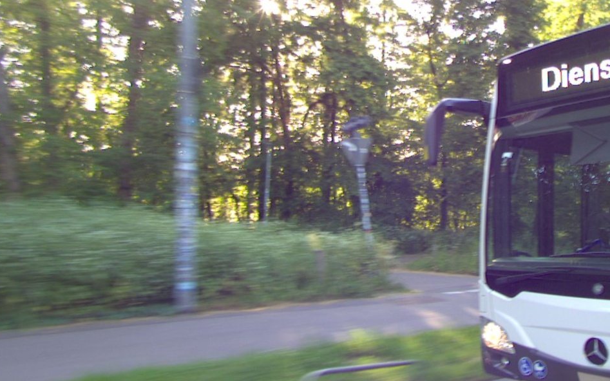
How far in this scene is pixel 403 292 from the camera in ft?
39.8

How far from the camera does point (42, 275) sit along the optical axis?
28.7 ft

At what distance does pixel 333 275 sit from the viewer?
11.4 meters

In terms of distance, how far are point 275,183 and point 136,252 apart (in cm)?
1839

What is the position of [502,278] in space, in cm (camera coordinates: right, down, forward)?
(167, 72, 521)

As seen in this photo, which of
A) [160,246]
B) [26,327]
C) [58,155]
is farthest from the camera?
[58,155]

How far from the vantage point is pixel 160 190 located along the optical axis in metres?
20.4

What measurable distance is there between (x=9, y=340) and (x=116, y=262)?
190 cm

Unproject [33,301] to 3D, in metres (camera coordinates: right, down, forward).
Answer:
(-3.39, 1.37, 8.62)

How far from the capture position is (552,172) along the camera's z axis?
19.5ft

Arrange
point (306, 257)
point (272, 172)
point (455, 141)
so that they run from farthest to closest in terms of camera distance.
point (272, 172) → point (306, 257) → point (455, 141)

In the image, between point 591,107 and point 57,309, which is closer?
point 591,107

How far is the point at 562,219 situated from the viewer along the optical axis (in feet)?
19.4

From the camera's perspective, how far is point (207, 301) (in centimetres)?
983

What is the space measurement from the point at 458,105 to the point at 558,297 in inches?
68.1

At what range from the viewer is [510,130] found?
5.44 metres

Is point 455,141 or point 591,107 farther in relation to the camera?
point 455,141

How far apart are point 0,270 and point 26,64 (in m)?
11.3

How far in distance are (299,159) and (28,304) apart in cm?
1944

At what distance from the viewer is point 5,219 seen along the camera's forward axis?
919 cm

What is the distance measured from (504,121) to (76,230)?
6.31m

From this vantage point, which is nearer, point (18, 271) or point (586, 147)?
point (586, 147)

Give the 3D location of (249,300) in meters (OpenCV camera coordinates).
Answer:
(-0.83, 1.65, 10.09)
